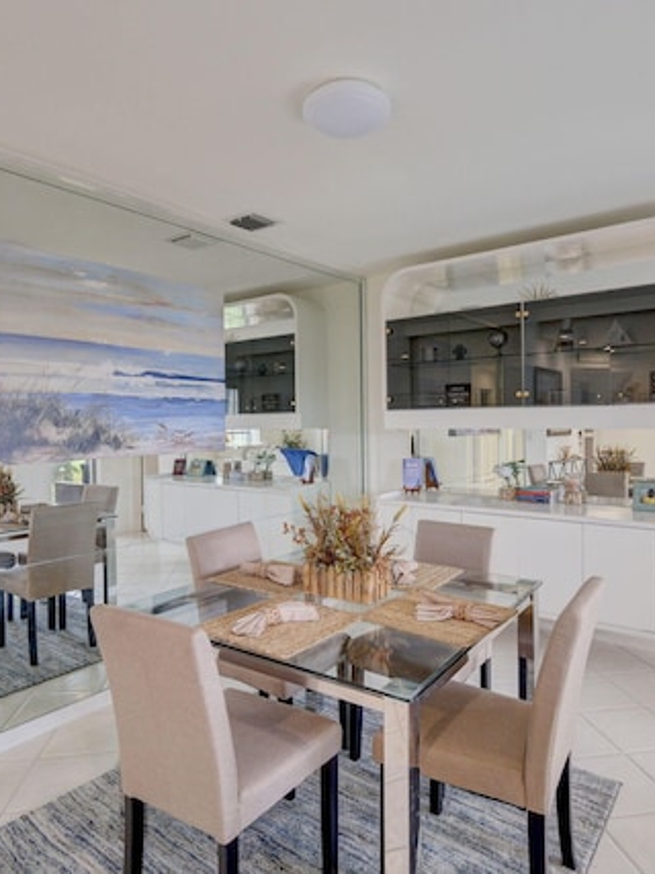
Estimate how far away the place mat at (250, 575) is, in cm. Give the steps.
Opposite edges: (211, 577), (299, 581)
Actual size ~ 36.5 cm
Apparent size = sqrt((299 - 211)**2 + (581 - 577)**2) = 88 px
Focal length ~ 580 px
Depth = focal length * actual size / apparent size = 580 * 36.5 / 88 = 240.6 cm
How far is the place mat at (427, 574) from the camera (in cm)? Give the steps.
Opposite edges: (408, 564), (462, 572)
Actual size ~ 23.1 cm
Apparent size = sqrt((462 - 408)**2 + (572 - 564)**2) = 55 px
Depth = focal length * actual size / apparent size = 580 * 23.1 / 55 = 243.6 cm
